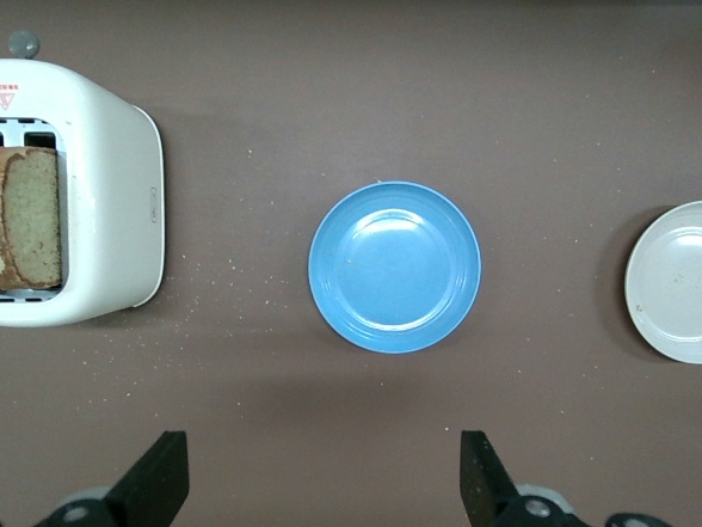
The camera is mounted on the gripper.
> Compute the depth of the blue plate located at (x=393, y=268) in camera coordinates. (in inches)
I'd say 21.6 inches.
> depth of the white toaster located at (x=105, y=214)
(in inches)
It's about 15.6 inches away.
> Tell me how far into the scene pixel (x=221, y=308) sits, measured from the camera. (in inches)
Approximately 21.6 inches.
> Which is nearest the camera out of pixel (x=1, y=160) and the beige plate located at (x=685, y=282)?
Pixel (x=1, y=160) is nearer the lens.
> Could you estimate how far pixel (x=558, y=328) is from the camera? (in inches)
Depth: 22.4 inches.
